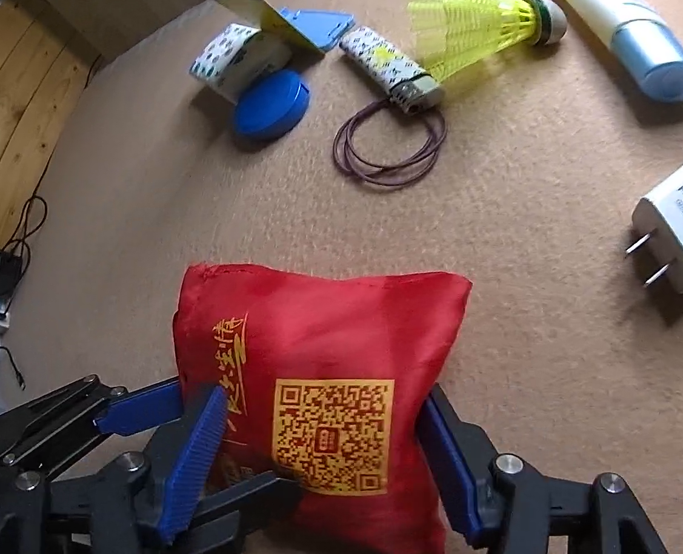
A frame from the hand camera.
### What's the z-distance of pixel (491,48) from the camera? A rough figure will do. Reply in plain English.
Somewhere near 0.14 meters.

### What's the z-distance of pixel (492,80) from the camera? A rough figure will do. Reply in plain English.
Somewhere near 0.15 meters.

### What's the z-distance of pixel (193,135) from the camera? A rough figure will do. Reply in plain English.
Somewhere near 0.25 meters.

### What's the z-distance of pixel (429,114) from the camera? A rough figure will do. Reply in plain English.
Somewhere near 0.16 meters.

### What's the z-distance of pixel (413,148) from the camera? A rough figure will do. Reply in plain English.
Somewhere near 0.16 meters.

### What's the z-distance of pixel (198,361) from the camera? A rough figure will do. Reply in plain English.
Somewhere near 0.13 meters.

